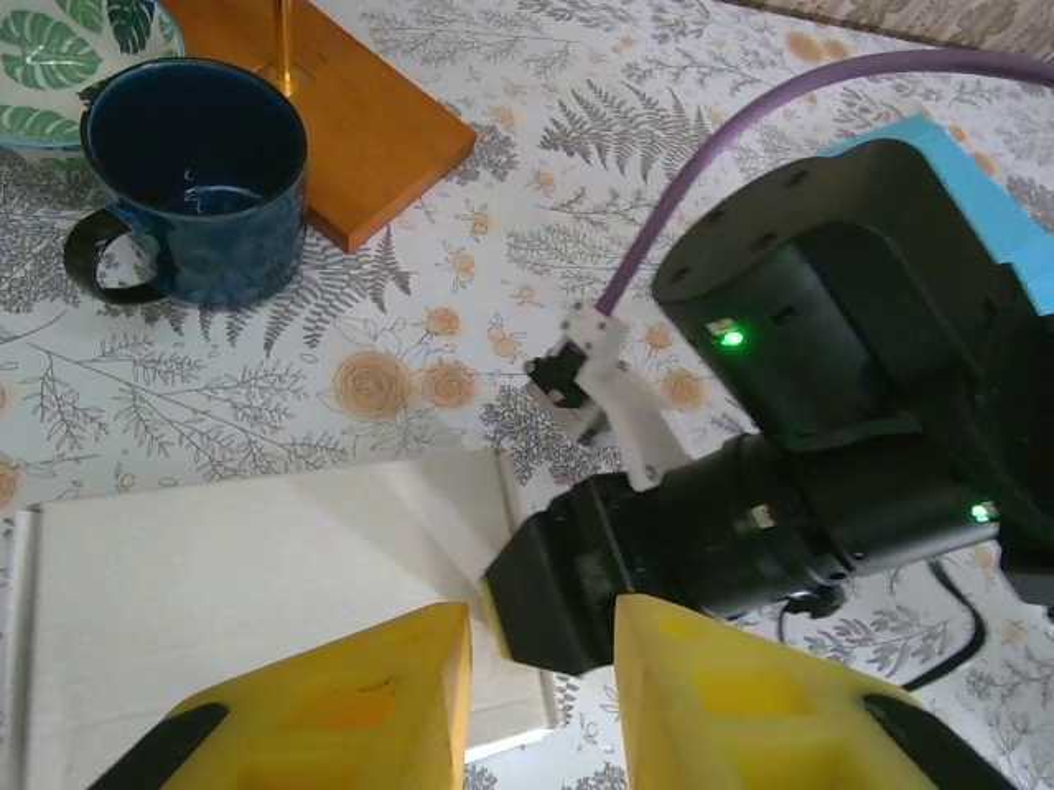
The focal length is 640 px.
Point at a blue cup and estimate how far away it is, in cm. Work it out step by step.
Pixel: (195, 147)
Edge pixels: (182, 299), (191, 59)
Apparent span = √((191 − 182)² + (299 − 59)²) = 240 px
True span ≈ 11.0 cm
Depth = focal length × true span / apparent span = 640 × 11.0 / 240 = 29.3 cm
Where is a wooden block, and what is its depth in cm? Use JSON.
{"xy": [382, 139], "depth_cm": 39.0}
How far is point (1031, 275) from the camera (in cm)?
52.7
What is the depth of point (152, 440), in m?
0.303
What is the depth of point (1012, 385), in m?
0.153
